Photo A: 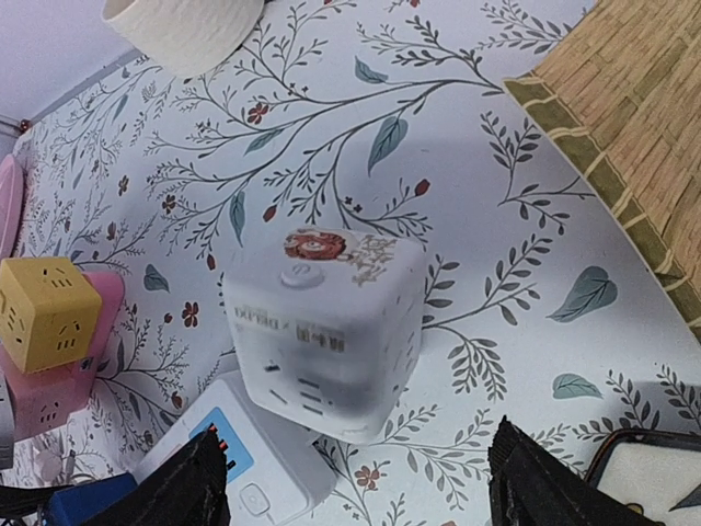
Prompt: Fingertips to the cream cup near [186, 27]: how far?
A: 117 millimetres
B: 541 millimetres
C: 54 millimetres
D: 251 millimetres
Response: D

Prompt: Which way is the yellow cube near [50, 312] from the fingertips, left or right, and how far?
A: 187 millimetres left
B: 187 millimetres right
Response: A

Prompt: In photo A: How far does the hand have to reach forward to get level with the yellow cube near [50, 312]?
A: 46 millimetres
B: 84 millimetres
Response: B

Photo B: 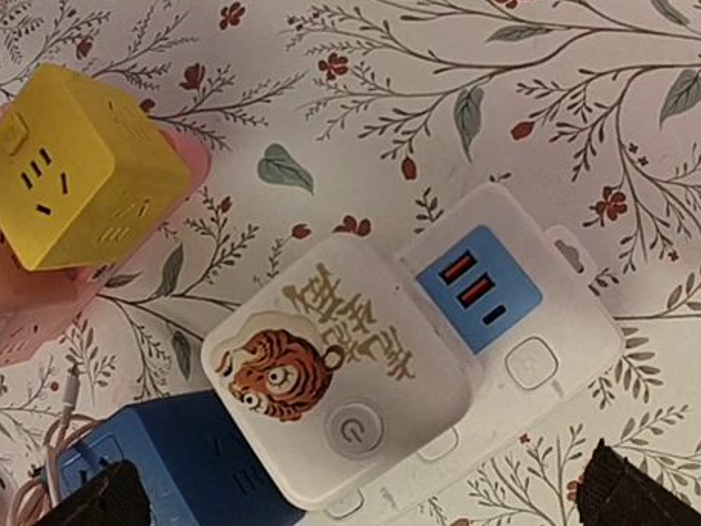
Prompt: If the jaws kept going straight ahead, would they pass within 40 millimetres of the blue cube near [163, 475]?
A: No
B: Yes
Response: A

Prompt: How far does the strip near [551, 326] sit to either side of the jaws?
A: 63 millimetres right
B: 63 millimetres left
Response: A

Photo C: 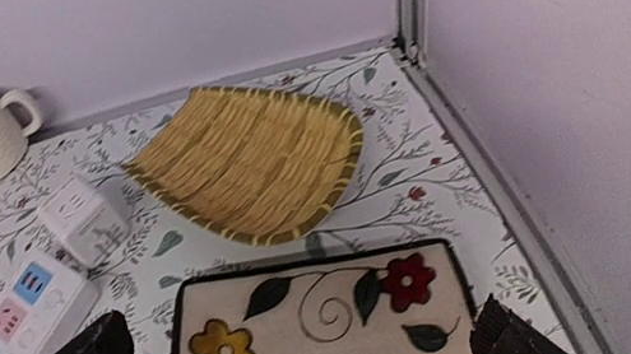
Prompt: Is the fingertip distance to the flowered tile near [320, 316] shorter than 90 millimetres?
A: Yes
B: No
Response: B

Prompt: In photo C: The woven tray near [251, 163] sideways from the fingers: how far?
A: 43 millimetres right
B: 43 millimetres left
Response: B

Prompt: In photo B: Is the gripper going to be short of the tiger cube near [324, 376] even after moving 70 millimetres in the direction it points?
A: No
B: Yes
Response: A

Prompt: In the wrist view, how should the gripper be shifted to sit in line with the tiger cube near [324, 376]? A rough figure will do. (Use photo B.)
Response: 9 millimetres left / 3 millimetres up

